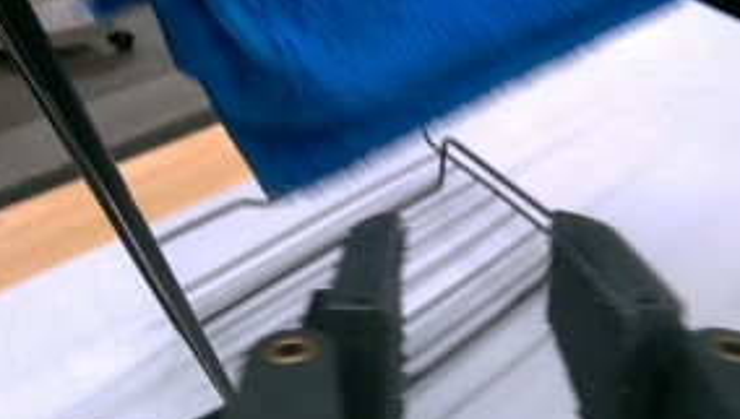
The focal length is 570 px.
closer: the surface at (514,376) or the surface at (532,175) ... the surface at (514,376)
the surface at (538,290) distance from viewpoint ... 13in
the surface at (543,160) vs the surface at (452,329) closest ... the surface at (452,329)
